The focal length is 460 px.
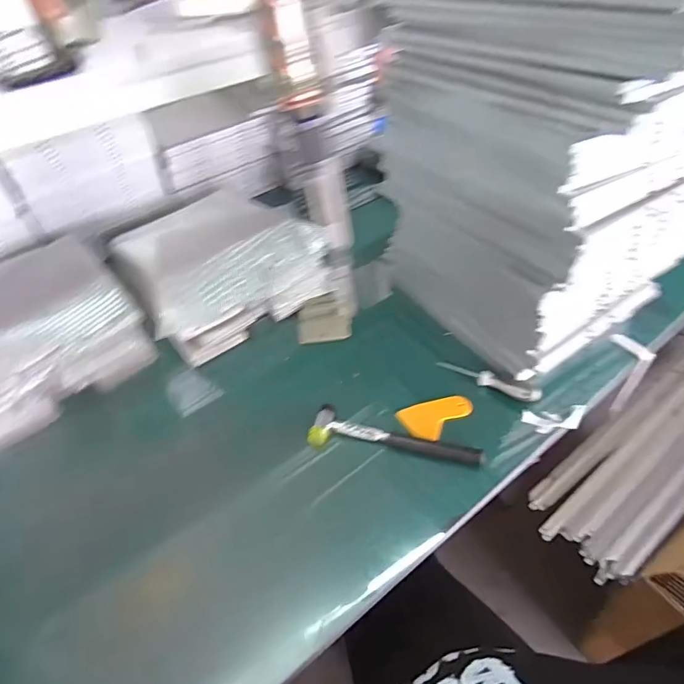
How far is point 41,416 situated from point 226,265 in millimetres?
375

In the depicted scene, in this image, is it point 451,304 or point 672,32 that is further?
point 451,304

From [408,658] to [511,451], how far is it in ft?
1.220

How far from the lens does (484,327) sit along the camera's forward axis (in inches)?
28.33

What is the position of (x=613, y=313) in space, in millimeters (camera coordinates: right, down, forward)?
(411, -43, 693)

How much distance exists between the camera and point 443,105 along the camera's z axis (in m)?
0.593

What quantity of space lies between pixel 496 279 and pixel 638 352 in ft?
1.035

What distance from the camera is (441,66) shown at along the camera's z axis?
0.564m

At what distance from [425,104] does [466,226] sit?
0.558 ft

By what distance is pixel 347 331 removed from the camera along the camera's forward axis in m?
0.830

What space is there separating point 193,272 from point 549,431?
64.9 cm

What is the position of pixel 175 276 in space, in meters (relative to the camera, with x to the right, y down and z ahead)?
(-0.301, -0.119, 0.830)

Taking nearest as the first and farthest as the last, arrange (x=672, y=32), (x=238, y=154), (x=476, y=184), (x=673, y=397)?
(x=672, y=32), (x=476, y=184), (x=673, y=397), (x=238, y=154)

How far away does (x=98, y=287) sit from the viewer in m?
0.683

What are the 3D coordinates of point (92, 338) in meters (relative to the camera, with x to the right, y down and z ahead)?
(-0.354, -0.005, 0.650)

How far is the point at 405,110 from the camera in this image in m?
0.633

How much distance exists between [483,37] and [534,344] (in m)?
0.381

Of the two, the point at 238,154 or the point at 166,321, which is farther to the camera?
the point at 238,154

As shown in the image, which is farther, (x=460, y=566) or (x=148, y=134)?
(x=460, y=566)

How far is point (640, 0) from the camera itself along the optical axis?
377 millimetres

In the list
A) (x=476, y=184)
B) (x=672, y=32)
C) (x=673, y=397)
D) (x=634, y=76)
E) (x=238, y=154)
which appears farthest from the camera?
(x=238, y=154)

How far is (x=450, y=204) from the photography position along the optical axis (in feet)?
2.167

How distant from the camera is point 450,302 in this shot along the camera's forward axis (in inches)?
30.52
